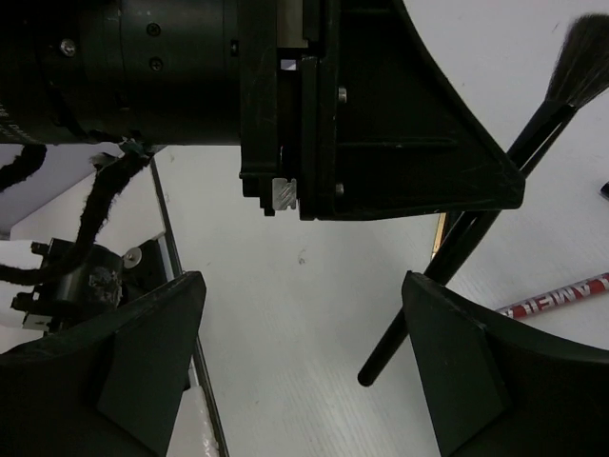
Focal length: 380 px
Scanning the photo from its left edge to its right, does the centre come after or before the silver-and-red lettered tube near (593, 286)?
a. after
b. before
b
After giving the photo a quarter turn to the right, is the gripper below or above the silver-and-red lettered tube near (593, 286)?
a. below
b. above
b
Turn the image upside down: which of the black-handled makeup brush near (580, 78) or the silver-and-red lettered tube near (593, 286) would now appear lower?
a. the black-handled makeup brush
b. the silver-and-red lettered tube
a
